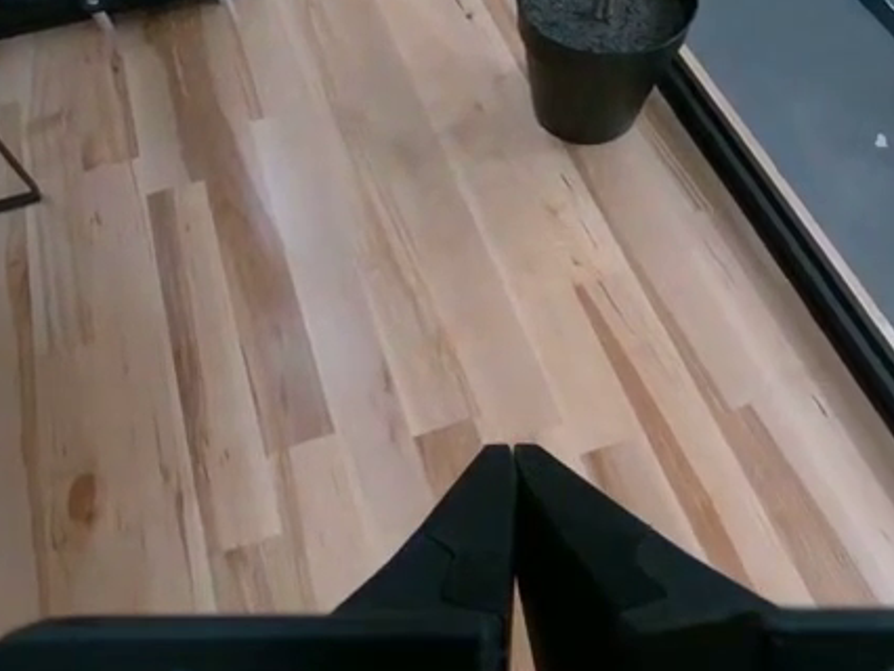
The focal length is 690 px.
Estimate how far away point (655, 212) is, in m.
0.505
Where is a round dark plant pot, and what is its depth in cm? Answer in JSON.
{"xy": [592, 84], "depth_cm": 47.2}
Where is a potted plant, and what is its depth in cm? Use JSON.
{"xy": [601, 22], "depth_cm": 47.2}
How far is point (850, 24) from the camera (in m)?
1.988
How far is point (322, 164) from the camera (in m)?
0.534
